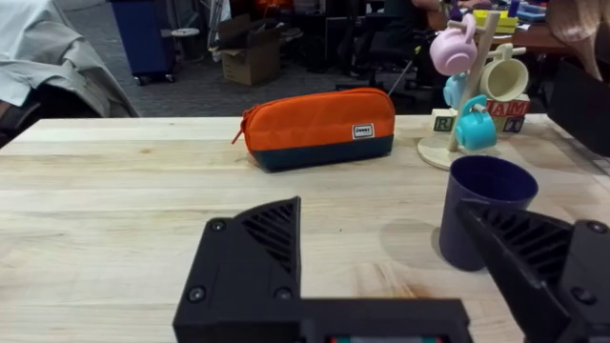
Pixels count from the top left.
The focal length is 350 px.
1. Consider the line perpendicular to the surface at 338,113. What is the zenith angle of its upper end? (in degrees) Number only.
72
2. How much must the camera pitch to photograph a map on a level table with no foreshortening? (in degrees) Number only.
55
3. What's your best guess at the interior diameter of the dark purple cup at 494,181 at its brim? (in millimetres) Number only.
68
